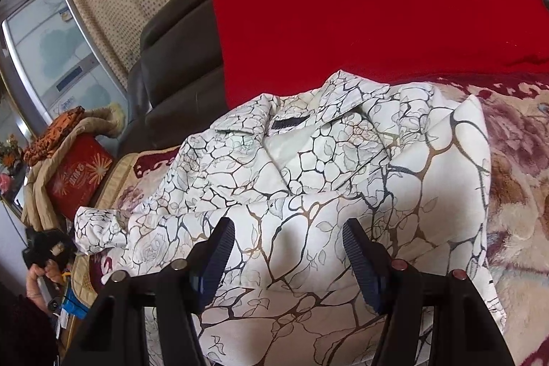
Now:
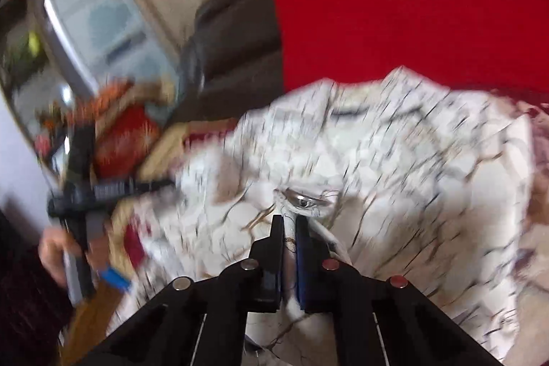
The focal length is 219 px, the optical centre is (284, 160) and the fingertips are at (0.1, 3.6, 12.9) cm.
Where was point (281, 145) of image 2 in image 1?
[223, 161]
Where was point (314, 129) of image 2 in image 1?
[256, 141]
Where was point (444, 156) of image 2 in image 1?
[390, 151]
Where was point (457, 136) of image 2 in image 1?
[402, 127]
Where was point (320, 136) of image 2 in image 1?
[262, 148]
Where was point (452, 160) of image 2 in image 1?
[399, 154]
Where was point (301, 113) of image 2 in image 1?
[242, 126]
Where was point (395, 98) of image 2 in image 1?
[335, 99]
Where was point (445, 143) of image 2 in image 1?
[390, 138]
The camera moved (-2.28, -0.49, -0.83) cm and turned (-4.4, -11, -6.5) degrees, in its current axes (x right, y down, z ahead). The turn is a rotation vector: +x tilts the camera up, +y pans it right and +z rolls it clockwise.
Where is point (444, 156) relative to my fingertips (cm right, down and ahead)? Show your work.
Match in image 1: (390, 151)
Lens distortion: too large to triangulate
Depth by eye ≈ 17.9 cm
Right of the camera ≈ 16.1 cm
Down from the camera ≈ -0.4 cm
From the fingertips = (right, down, depth) − fingertips = (16.1, -0.4, 17.9) − (0.1, 3.6, 12.9) = (16.0, -4.0, 5.0) cm
Between the fingers? no
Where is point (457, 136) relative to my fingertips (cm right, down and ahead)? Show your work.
Match in image 1: (402, 127)
Lens distortion: too large to triangulate
Depth by eye ≈ 16.7 cm
Right of the camera ≈ 17.1 cm
Down from the camera ≈ -2.4 cm
From the fingertips = (right, down, depth) − fingertips = (17.1, -2.4, 16.7) − (0.1, 3.6, 12.9) = (17.0, -6.0, 3.8) cm
Between the fingers? no
